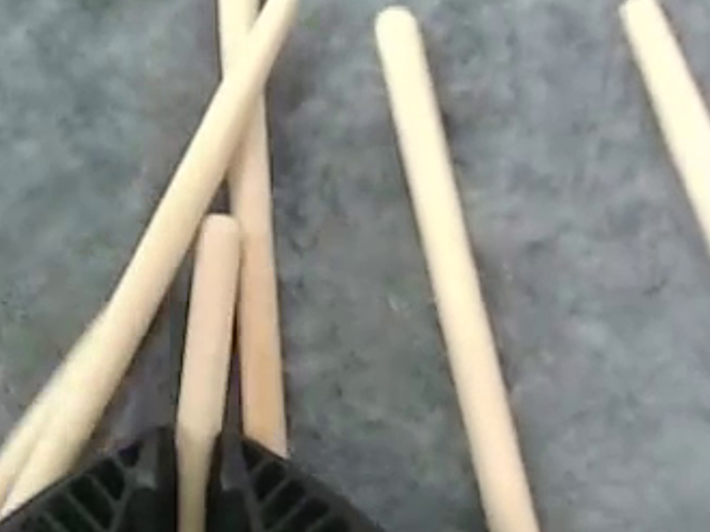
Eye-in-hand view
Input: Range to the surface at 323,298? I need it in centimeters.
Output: 13.5 centimeters from the camera.
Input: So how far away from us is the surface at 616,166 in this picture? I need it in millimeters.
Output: About 136 millimeters from the camera.
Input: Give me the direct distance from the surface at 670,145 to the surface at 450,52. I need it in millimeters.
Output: Around 31 millimeters, point to point.
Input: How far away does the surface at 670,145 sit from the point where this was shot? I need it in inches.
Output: I'd estimate 5.3 inches.
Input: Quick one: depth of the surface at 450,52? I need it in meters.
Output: Somewhere near 0.140 meters.
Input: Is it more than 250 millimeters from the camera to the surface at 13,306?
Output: no
